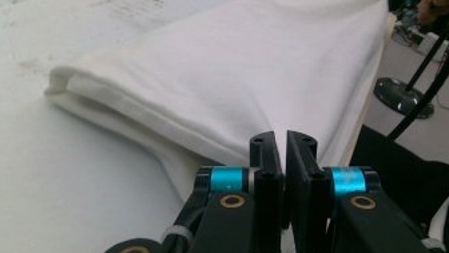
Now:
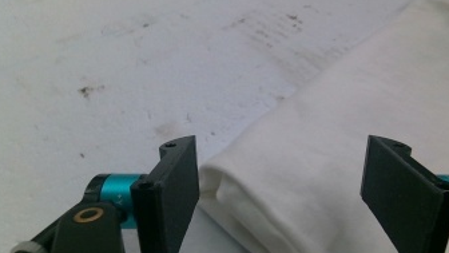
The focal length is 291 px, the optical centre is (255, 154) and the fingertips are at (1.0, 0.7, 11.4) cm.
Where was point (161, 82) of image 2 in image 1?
[27, 37]
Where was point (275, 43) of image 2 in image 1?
[137, 15]
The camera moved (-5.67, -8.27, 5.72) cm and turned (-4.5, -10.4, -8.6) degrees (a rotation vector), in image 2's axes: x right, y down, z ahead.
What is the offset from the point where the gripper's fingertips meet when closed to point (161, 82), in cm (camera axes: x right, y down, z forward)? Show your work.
Same point in image 1: (27, 37)
Lens distortion: small
With the camera's turn undone = (27, 37) rotated by (4.5, 10.4, 8.6) degrees = (115, -3)
Disparity in y = -3 - 82 = -85 px
Pixels from centre = -3 - 154 = -157 px
Depth = (focal length * move down - pixels from centre * move ahead) / disparity = (291 * (-8.27) - (-157) * 5.72) / (-85) = (-2406.57 - (-898.04)) / (-85) = -1508.53 / (-85) = 17.7 cm
Right of the camera = (x - centre x) * depth / focal length = (161 - 255) * 17.7 / 291 = -5.7 cm
Down from the camera = (y - centre y) * depth / focal length = (82 - 154) * 17.7 / 291 = -4.4 cm
From the fingertips = (right, down, depth) - fingertips = (-5.7, -4.4, 17.7) - (1.0, 0.7, 11.4) = (-6.7, -5.1, 6.3) cm
Between the fingers? no
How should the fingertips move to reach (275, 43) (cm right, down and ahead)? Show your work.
Same point in image 1: (137, 15)
Lens distortion: small
With the camera's turn undone = (137, 15) rotated by (4.5, 10.4, 8.6) degrees = (214, -19)
Disparity in y = -19 - 43 = -62 px
Pixels from centre = -19 - 154 = -173 px
Depth = (focal length * move down - pixels from centre * move ahead) / disparity = (291 * (-8.27) - (-173) * 5.72) / (-62) = (-2406.57 - (-989.56)) / (-62) = -1417.01 / (-62) = 22.9 cm
Right of the camera = (x - centre x) * depth / focal length = (275 - 255) * 22.9 / 291 = 1.6 cm
Down from the camera = (y - centre y) * depth / focal length = (43 - 154) * 22.9 / 291 = -8.7 cm
From the fingertips = (right, down, depth) - fingertips = (1.6, -8.7, 22.9) - (1.0, 0.7, 11.4) = (0.6, -9.4, 11.5) cm
Between the fingers? no
